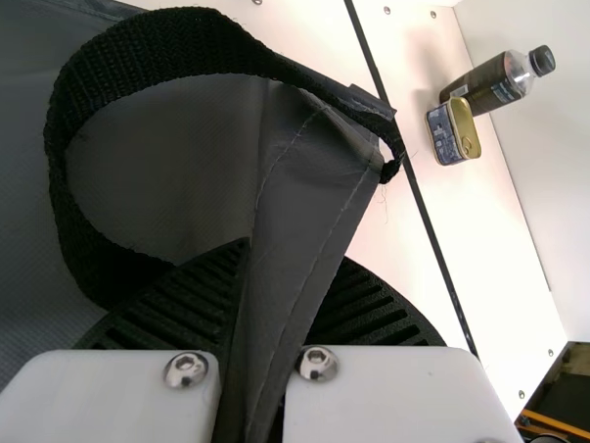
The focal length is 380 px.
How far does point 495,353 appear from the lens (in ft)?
2.020

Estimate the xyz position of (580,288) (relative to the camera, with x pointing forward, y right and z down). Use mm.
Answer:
(724, 553, 130)

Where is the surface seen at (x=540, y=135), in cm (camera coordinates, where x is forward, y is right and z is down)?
(70.1, 46.2, -16.1)

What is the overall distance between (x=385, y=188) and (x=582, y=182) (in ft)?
1.367

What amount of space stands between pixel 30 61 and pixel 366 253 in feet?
1.278

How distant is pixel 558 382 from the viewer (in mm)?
1863

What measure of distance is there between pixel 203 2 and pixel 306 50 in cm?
14.1

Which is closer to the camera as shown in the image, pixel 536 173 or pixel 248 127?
pixel 248 127

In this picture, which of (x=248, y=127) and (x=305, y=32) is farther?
(x=305, y=32)

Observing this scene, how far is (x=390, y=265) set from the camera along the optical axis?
0.515 metres

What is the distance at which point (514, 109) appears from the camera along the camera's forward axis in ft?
2.369

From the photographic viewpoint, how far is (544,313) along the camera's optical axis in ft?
2.400

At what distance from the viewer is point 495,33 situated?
2.315ft

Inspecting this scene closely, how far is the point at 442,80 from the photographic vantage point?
673 millimetres

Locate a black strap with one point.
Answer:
(165, 40)

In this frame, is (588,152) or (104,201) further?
(588,152)

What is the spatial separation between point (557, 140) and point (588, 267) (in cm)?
24.5

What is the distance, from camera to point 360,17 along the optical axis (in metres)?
0.572
